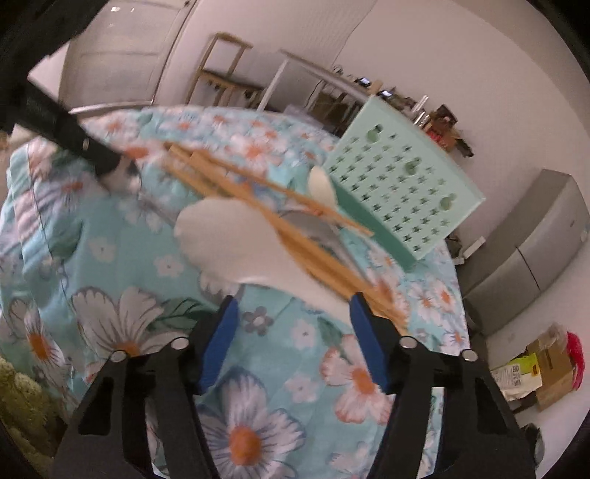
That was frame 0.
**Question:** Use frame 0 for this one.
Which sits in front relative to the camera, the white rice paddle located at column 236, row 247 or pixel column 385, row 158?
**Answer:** Closer: the white rice paddle located at column 236, row 247

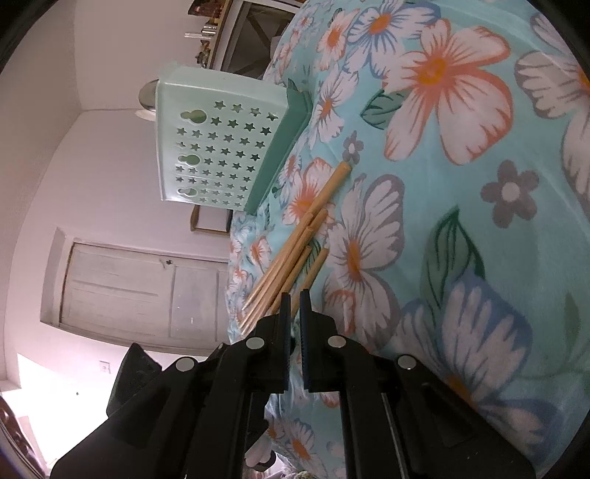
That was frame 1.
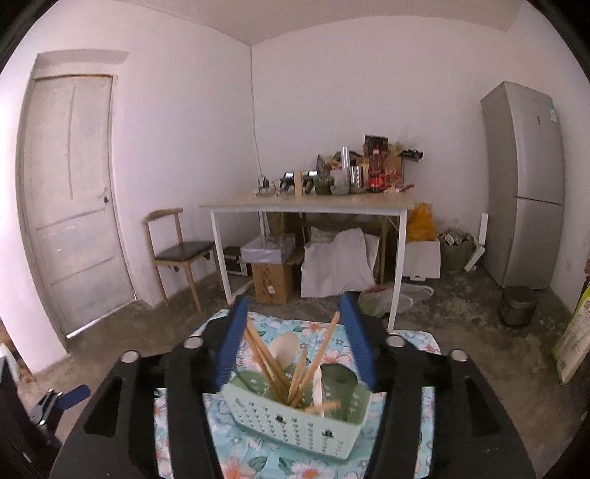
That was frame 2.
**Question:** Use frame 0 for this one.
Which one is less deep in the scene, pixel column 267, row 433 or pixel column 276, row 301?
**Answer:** I'd say pixel column 267, row 433.

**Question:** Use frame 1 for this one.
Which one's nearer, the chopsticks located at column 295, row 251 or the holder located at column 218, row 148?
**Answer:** Closer: the chopsticks

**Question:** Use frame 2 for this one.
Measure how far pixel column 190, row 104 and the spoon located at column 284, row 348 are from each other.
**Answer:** Close to 87.1 in.

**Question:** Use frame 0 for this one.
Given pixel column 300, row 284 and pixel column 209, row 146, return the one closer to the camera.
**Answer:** Pixel column 300, row 284 is nearer the lens.

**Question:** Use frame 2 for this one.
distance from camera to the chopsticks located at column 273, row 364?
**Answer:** 9.8 in, roughly.

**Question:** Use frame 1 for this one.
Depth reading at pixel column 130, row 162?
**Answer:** About 69.5 in.

